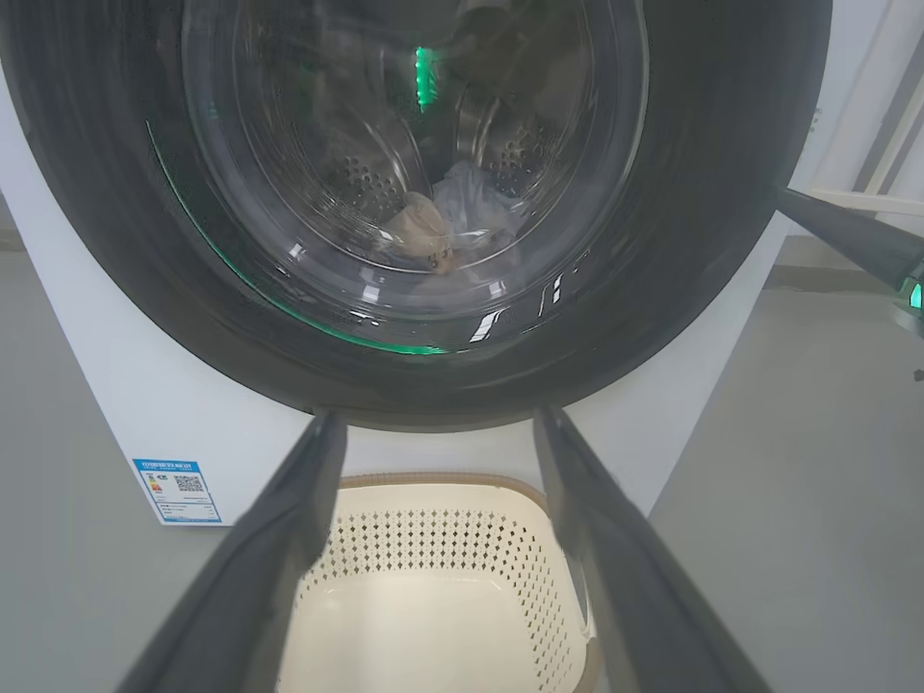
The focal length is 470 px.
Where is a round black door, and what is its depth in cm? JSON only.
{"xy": [685, 242], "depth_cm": 31.1}
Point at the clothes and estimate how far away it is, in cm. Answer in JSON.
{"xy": [454, 217], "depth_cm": 40.0}
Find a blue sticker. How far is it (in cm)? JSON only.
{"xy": [175, 490], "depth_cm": 48.2}
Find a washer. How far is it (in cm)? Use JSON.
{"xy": [156, 404], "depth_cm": 41.5}
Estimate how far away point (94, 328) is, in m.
0.37
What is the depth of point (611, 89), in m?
0.31
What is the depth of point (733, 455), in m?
0.69
